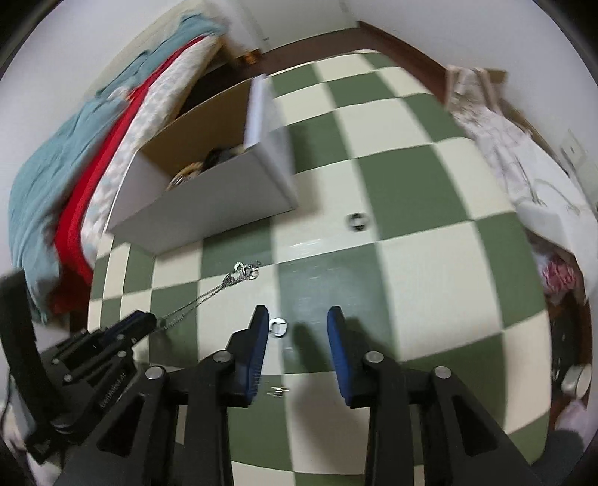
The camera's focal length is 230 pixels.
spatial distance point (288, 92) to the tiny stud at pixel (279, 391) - 33 cm
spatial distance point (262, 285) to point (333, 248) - 6 cm
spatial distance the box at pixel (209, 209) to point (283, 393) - 14 cm
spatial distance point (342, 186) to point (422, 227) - 7 cm
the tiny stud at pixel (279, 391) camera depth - 14 cm
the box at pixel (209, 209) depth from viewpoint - 17 cm
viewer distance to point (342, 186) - 18 cm
